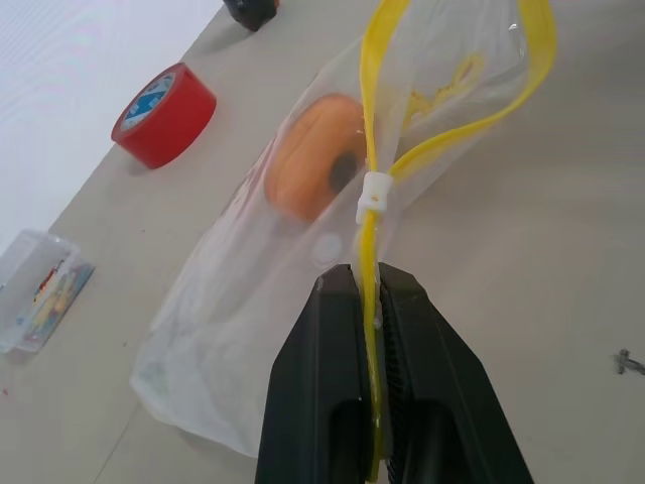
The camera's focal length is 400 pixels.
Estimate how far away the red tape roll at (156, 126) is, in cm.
40.4
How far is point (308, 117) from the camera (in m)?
0.196
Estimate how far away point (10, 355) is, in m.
0.360
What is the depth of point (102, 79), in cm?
62.7
